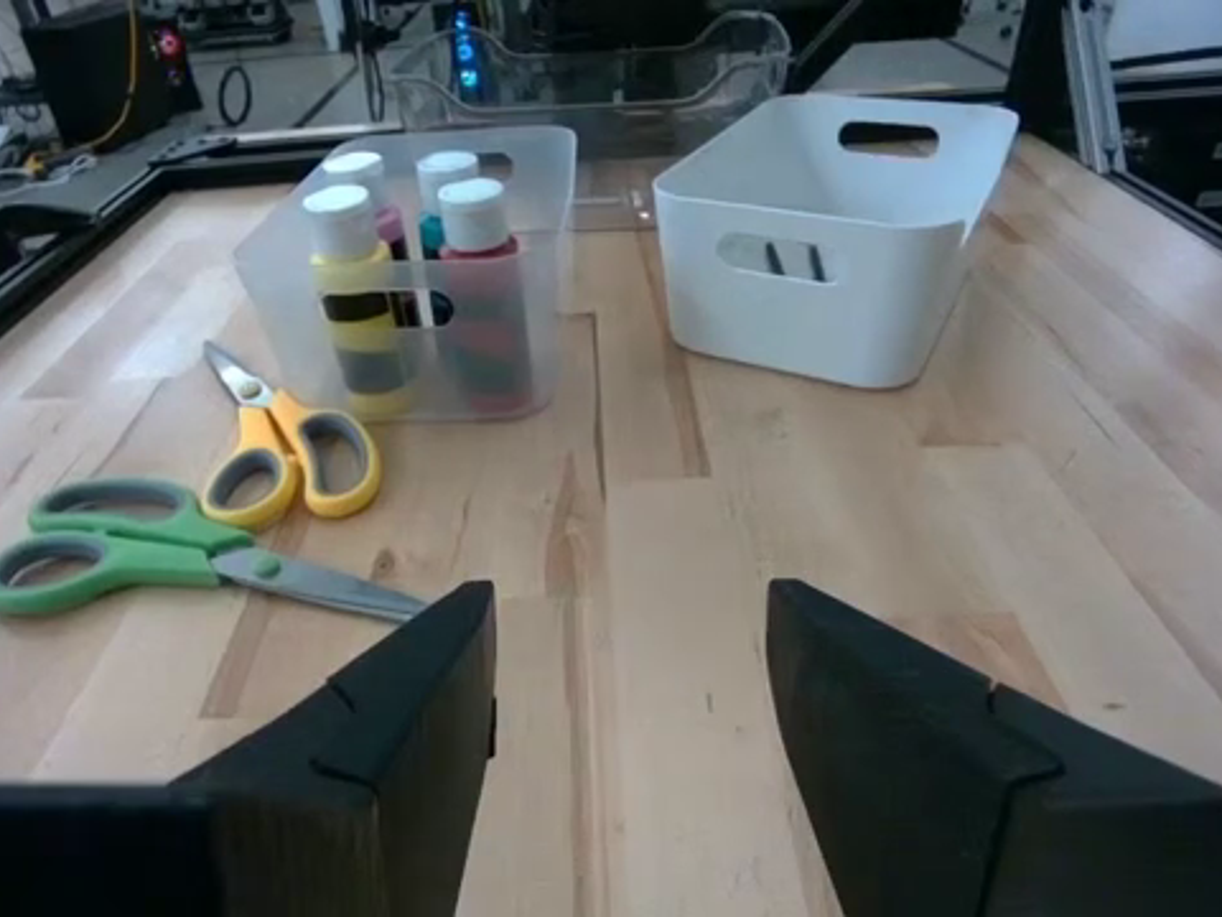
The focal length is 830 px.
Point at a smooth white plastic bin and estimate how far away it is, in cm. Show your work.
Position in the image: (803, 327)
Edge pixels: (659, 226), (966, 250)
Apparent size = √((966 - 659)² + (250 - 226)²) = 308 px
Physical size ≈ 13.0 cm
Distance from the camera = focal length × physical size / apparent size = 830 × 13.0 / 308 = 35.0 cm
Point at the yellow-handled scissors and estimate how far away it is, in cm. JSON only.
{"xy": [283, 436], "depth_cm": 37.6}
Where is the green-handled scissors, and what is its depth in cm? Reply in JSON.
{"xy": [171, 548], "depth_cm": 31.1}
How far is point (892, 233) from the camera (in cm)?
32.4
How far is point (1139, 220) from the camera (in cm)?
50.0
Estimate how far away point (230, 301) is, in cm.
51.3
